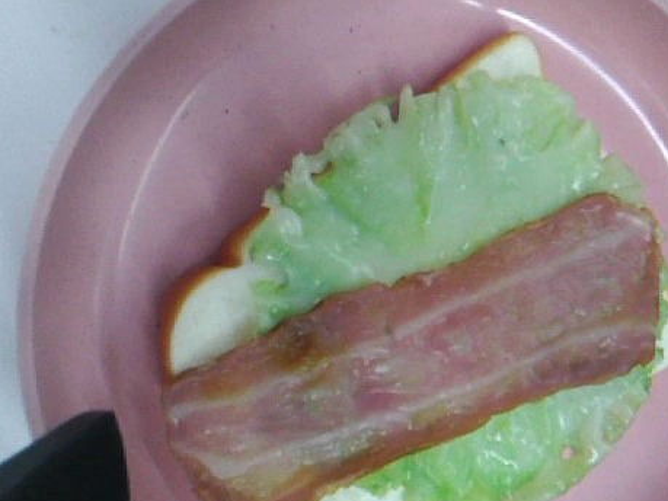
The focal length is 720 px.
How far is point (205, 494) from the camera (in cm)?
17.6
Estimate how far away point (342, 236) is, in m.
0.179
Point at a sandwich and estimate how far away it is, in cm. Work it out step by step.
Pixel: (441, 319)
Edges: (196, 489), (636, 177)
Size in the image = sqrt((636 - 196)**2 + (489 - 177)**2) = 539 px
Actual size ~ 14.2 cm
Distance from the camera = focal length * actual size / size in the image = 720 * 14.2 / 539 = 19.0 cm
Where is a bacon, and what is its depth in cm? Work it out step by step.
Pixel: (380, 375)
Edges: (181, 457), (661, 258)
Size in the image = sqrt((661 - 181)**2 + (457 - 258)**2) = 520 px
Actual size ~ 13.1 cm
Distance from the camera = focal length * actual size / size in the image = 720 * 13.1 / 520 = 18.1 cm
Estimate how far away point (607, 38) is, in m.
0.206
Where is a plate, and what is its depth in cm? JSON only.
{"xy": [237, 79], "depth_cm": 18.8}
